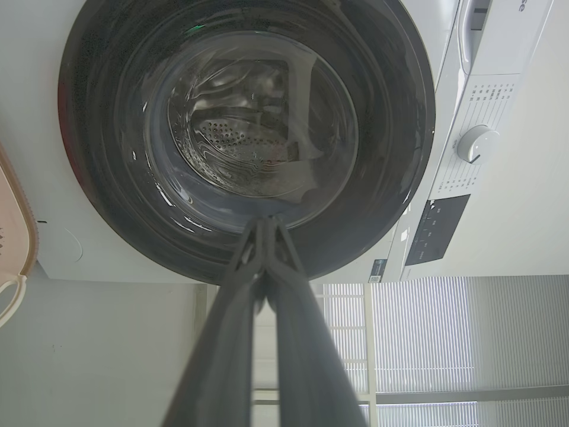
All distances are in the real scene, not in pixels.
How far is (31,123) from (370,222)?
522 mm

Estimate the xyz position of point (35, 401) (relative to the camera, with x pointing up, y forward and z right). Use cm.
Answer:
(-40.2, 59.0, -53.3)

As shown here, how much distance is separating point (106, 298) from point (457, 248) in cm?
94.0

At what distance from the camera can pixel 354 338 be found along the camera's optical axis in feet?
6.913

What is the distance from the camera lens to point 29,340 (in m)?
0.580

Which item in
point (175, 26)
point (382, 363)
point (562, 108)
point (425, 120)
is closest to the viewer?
point (175, 26)

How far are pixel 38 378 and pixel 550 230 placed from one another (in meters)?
1.126

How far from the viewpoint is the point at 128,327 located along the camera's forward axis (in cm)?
99.3

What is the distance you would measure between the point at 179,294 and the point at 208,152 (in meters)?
1.218

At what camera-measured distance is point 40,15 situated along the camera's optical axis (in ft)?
1.057

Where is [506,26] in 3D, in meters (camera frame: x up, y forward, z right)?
(0.237, 0.355, 0.282)

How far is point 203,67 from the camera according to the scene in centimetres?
38.7

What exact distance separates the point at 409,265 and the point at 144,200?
496 millimetres

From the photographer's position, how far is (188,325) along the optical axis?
1642mm

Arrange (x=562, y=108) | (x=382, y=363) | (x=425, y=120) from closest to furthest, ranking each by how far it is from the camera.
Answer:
(x=425, y=120) → (x=562, y=108) → (x=382, y=363)

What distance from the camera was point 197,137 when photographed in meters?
0.462

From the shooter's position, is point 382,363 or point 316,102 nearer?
point 316,102

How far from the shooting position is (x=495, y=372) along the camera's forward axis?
6.302ft

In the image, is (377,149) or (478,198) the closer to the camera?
(377,149)

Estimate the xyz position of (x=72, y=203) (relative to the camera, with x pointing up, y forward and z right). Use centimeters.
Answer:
(1.7, 48.0, -36.2)

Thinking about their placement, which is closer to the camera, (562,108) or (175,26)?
(175,26)

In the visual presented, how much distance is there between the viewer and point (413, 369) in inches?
82.00

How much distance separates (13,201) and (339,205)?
18.86 inches
